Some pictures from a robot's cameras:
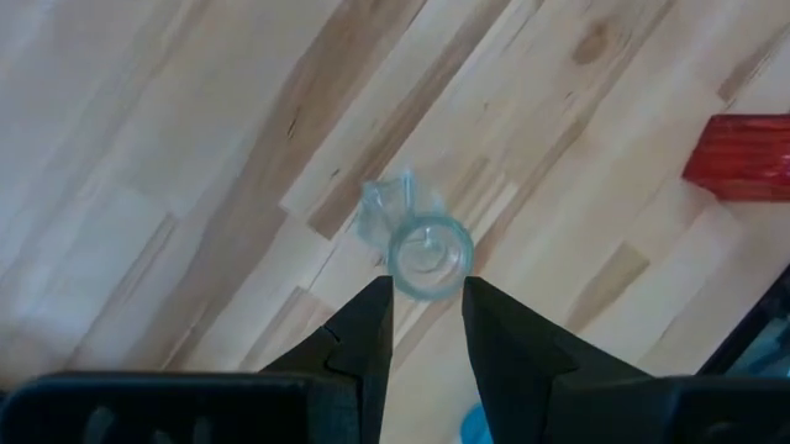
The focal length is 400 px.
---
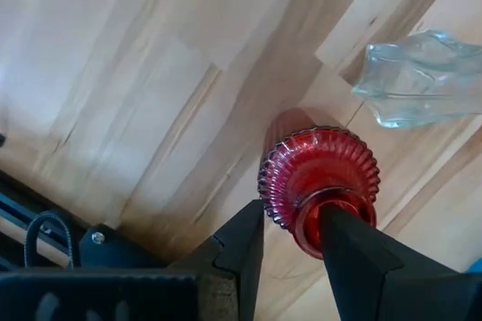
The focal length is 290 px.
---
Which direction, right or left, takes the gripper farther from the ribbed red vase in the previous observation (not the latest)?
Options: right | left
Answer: left
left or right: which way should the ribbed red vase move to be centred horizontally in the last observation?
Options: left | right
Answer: left
